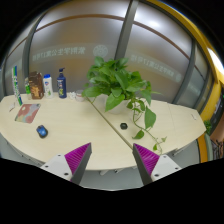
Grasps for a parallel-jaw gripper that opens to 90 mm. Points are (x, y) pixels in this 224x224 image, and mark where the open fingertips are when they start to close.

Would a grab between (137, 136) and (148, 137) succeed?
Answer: No

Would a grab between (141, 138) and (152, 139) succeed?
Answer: No

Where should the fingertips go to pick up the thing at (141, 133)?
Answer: [[135, 130], [142, 140]]

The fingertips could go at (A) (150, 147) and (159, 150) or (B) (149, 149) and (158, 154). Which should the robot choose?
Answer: A

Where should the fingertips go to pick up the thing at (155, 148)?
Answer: [[150, 146], [159, 151]]

